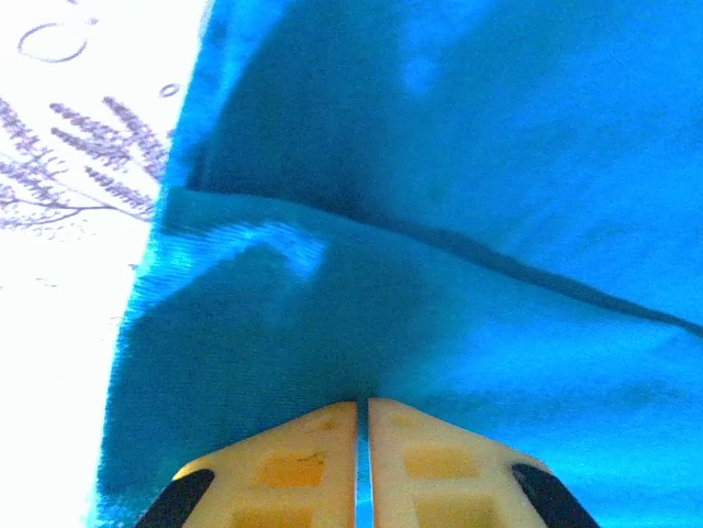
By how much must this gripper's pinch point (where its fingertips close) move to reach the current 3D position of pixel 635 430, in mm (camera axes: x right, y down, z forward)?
(68, 7, 12)

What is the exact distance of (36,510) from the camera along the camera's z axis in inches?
3.53

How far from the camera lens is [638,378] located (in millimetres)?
101

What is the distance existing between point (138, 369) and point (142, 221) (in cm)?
2.8

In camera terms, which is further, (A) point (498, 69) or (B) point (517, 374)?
(B) point (517, 374)

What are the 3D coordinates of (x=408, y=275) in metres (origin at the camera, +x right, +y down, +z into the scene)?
(0.010, 0.002, 0.081)

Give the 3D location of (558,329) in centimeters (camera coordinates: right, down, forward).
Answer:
(4.4, 1.4, 9.1)

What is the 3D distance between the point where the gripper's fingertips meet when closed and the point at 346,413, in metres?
0.013

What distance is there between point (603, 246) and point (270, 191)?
69 millimetres

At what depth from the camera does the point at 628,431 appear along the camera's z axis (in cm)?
10.5

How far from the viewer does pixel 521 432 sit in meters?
0.100

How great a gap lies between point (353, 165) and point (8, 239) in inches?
2.25

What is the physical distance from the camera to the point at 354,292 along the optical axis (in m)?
0.080

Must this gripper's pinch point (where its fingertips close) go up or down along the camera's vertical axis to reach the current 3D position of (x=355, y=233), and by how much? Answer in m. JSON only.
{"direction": "up", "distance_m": 0.040}

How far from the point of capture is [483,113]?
0.075m

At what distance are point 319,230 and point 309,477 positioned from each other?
40mm

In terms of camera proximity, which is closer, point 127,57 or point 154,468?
point 127,57

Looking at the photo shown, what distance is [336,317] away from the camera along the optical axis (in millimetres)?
81

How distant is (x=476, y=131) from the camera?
0.076 meters

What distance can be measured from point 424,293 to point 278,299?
28 mm

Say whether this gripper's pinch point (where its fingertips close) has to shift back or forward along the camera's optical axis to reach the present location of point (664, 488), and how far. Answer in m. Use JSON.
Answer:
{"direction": "forward", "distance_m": 0.022}

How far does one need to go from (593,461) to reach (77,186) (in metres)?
0.127

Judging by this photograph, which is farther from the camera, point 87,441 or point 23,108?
point 87,441

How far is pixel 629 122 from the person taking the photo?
0.081 meters

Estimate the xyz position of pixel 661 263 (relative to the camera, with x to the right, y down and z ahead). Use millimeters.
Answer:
(67, 0, 93)
